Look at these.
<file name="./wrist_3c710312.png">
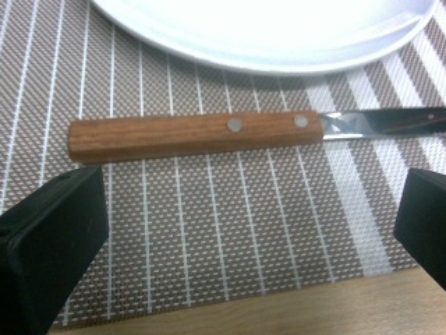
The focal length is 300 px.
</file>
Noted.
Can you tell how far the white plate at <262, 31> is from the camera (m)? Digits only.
0.154
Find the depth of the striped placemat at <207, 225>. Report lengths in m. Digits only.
0.112
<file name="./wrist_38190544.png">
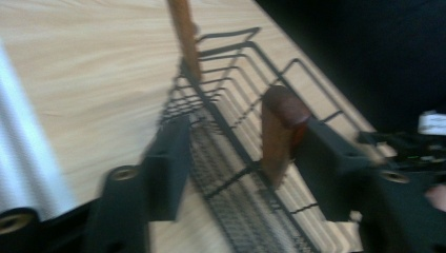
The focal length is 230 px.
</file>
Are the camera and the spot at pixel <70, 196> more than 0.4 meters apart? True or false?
False.
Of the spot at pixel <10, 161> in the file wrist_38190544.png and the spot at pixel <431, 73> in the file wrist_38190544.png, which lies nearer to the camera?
spot at pixel <10, 161> in the file wrist_38190544.png
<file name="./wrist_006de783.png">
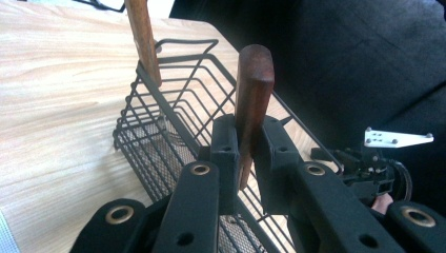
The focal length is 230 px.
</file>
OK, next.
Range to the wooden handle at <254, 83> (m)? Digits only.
0.077
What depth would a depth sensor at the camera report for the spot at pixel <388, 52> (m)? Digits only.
1.013
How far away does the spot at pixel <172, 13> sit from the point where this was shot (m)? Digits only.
1.408
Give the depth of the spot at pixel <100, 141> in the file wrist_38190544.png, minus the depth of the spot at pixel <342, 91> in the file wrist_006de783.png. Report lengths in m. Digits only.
-0.917
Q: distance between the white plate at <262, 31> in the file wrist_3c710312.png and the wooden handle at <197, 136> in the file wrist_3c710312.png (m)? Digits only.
0.075
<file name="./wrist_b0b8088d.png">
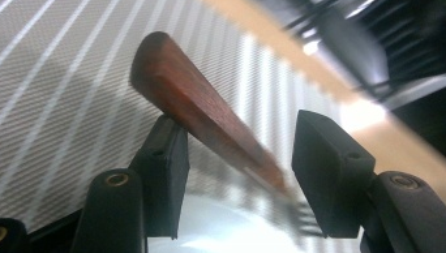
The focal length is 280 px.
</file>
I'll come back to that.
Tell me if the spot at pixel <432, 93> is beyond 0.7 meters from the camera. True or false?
True.
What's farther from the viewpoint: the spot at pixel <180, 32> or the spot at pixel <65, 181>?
spot at pixel <180, 32>
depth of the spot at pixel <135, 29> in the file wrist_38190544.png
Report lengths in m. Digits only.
0.344
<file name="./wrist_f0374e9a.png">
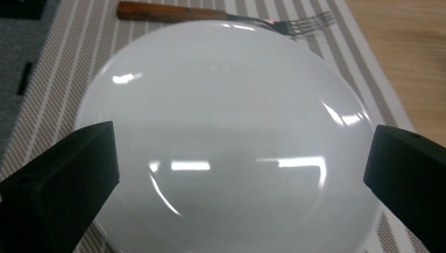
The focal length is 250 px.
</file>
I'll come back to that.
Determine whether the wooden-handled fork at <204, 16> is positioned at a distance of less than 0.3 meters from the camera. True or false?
True.
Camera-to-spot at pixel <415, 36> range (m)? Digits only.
0.293
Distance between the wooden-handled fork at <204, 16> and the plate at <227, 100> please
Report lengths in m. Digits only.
0.093
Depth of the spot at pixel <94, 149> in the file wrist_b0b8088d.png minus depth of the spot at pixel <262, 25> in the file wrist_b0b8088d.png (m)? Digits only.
-0.159
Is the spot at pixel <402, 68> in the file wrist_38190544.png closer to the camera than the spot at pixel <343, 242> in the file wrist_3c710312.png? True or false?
False.
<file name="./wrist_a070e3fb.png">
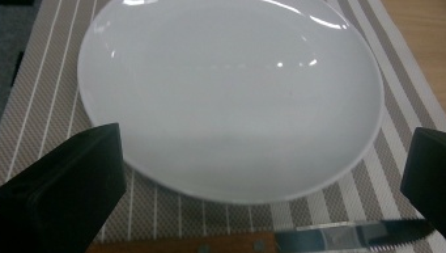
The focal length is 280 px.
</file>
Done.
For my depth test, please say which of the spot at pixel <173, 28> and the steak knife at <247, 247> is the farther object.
spot at pixel <173, 28>
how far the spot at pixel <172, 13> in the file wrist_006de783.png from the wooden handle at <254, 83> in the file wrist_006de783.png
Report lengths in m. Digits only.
1.534
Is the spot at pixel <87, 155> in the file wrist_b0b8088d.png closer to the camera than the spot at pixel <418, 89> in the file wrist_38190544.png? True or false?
True.
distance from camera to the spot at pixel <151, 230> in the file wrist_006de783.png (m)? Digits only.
0.060
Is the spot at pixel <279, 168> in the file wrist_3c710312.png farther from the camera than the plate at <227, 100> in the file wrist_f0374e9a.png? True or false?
False.
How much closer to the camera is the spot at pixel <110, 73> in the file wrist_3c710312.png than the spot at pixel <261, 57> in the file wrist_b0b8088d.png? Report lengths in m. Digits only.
0.120
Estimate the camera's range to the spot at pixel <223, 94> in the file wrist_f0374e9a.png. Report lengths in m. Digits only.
0.198
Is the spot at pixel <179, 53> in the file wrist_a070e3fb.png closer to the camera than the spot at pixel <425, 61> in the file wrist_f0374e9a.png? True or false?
True.
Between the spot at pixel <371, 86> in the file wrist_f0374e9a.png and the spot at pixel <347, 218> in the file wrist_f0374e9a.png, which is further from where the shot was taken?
spot at pixel <371, 86> in the file wrist_f0374e9a.png
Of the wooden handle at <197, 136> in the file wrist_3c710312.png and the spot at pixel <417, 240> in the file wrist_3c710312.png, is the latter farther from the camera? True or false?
False.
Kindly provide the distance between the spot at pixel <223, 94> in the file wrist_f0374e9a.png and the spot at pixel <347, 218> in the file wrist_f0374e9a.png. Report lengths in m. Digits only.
0.119
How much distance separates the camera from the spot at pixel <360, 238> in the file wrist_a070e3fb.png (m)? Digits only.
0.153
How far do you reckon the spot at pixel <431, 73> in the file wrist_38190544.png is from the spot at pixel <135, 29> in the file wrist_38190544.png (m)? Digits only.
1.155
